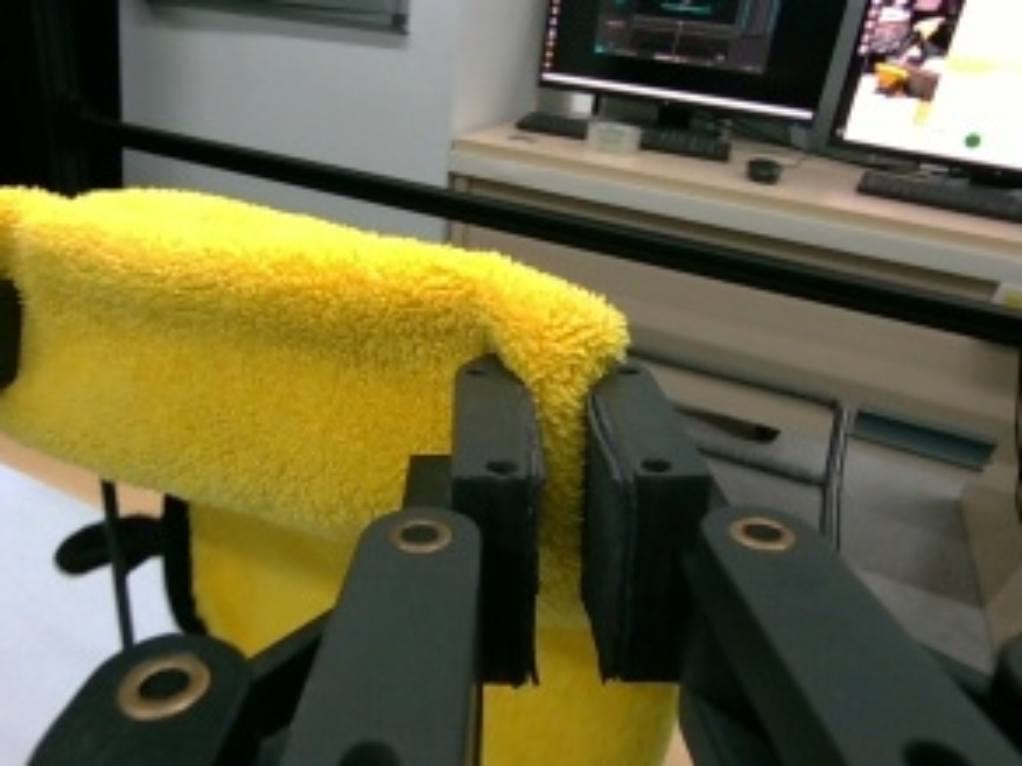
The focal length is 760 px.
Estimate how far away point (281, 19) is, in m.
1.471
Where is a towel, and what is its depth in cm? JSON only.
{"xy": [253, 337], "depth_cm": 11.8}
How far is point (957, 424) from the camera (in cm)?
125.8
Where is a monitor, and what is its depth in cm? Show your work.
Location: (691, 26)
Endpoints: (544, 33), (838, 33)
Apparent span = 838 − 544 = 294 px
True span ≈ 60.8 cm
Depth = focal length × true span / apparent span = 760 × 60.8 / 294 = 157.2 cm
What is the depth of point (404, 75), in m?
1.416
